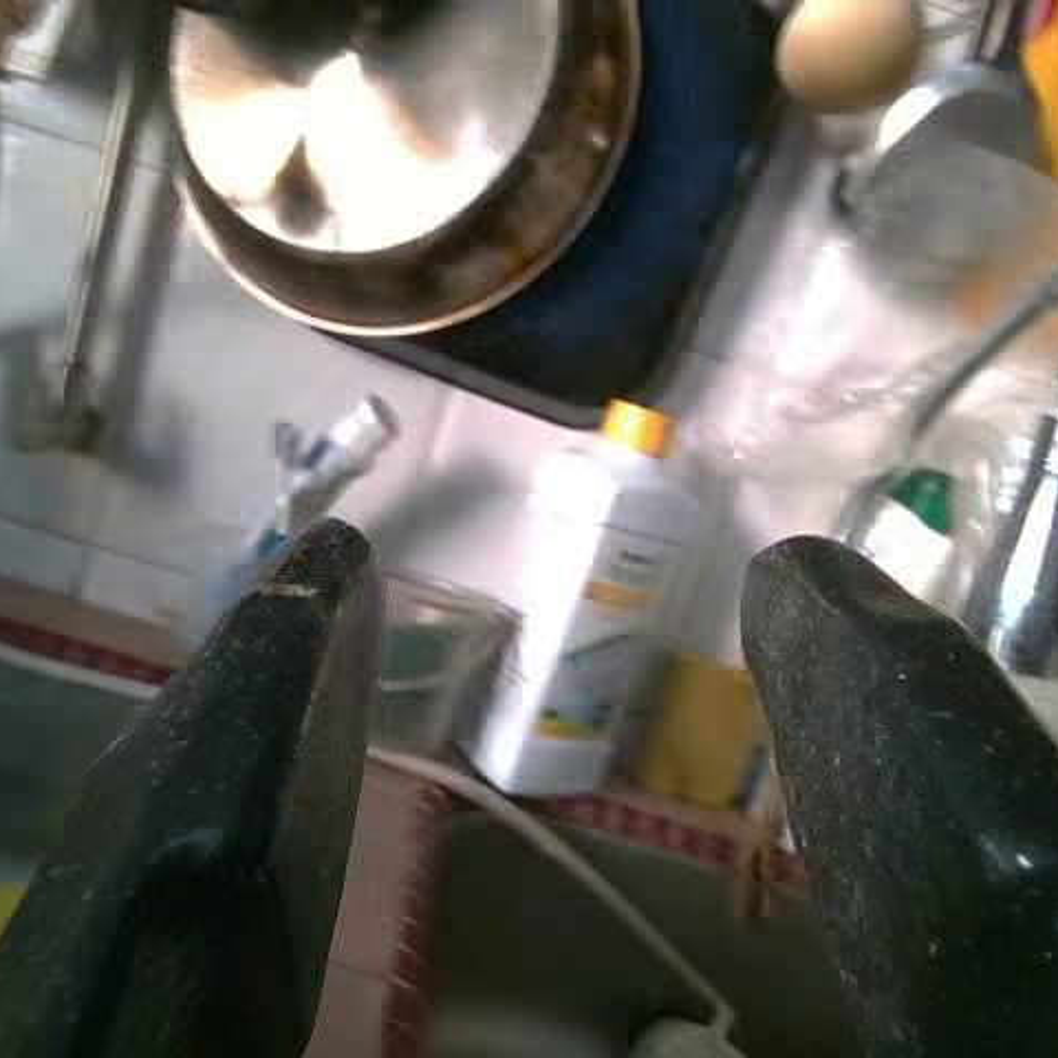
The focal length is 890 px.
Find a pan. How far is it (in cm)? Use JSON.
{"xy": [402, 133], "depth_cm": 46.5}
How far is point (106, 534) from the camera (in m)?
0.576
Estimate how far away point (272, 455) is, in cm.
57.3
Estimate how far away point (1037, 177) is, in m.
0.477
